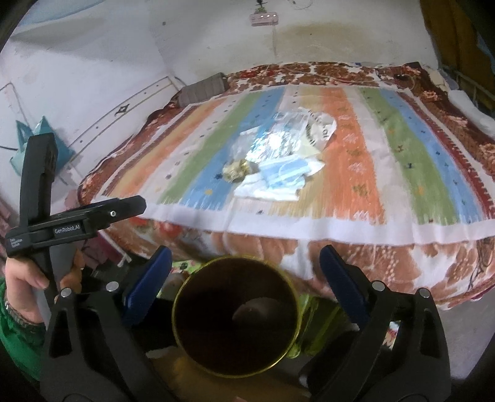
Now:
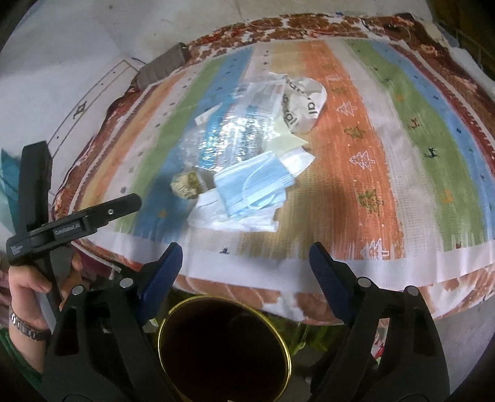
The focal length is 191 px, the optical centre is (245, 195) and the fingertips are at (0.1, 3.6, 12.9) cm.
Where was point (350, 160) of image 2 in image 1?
[348, 167]
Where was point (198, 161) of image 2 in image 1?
[248, 154]
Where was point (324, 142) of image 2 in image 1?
[332, 156]
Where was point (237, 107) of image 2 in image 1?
[278, 124]
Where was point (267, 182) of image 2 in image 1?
[295, 168]
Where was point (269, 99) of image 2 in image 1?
[299, 122]
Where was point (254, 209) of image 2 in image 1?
[286, 182]
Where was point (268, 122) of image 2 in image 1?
[297, 136]
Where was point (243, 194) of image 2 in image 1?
[279, 173]
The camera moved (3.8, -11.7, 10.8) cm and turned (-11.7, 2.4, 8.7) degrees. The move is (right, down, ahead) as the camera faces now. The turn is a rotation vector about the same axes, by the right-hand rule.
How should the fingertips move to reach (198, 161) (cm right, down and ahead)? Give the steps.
Match in image 1: (248, 154)
Lens distortion: small
Without the rotation = (248, 154) rotated by (11.7, -2.4, -8.7) degrees = (230, 111)
Parallax in y = 111 - 161 = -50 px
Pixels from centre = 111 - 195 = -84 px
Depth = (focal length · move down - pixels from centre · move ahead) / parallax = (191 · (-11.7) - (-84) · 10.8) / (-50) = (-2234.7 - (-907.2)) / (-50) = -1327.5 / (-50) = 26.6 cm
Right of the camera ≈ -6.8 cm
Down from the camera ≈ -4.9 cm
Offset = (right, down, depth) - fingertips = (-6.8, -4.9, 26.6) - (0.1, 3.6, 12.9) = (-6.9, -8.5, 13.7) cm
Would closing now pinch that exact spot? no
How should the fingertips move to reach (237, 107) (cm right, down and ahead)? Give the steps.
Match in image 1: (278, 124)
Lens distortion: small
Without the rotation = (278, 124) rotated by (11.7, -2.4, -8.7) degrees = (258, 72)
Parallax in y = 72 - 107 = -35 px
Pixels from centre = 72 - 195 = -123 px
Depth = (focal length · move down - pixels from centre · move ahead) / parallax = (191 · (-11.7) - (-123) · 10.8) / (-35) = (-2234.7 - (-1328.4)) / (-35) = -906.3 / (-35) = 25.9 cm
Right of the camera ≈ -1.2 cm
Down from the camera ≈ -13.0 cm
Offset = (right, down, depth) - fingertips = (-1.2, -13.0, 25.9) - (0.1, 3.6, 12.9) = (-1.3, -16.6, 13.0) cm
Would closing now pinch that exact spot? no
